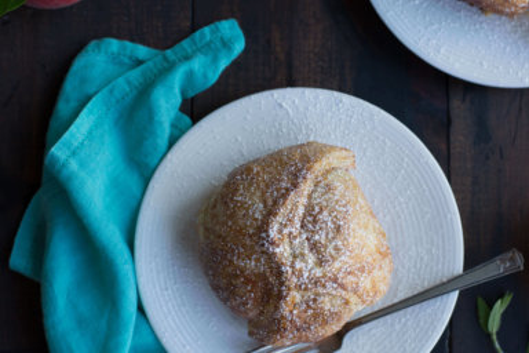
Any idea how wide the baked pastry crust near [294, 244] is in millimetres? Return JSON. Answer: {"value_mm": 111}
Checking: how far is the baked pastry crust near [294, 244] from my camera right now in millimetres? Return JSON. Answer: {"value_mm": 627}
